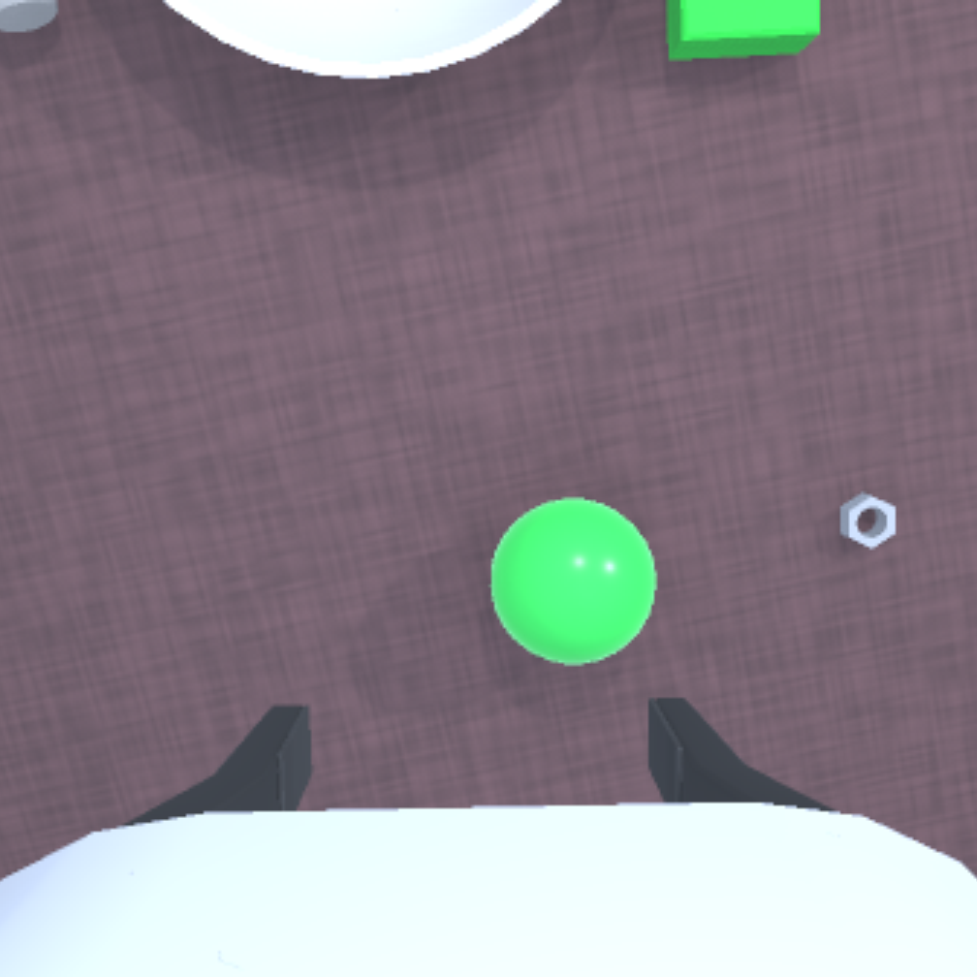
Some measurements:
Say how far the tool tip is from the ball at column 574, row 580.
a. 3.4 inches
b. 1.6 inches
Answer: a
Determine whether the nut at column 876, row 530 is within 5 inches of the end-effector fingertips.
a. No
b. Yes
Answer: a
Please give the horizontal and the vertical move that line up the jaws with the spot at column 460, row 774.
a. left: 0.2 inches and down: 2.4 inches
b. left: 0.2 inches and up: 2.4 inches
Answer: a
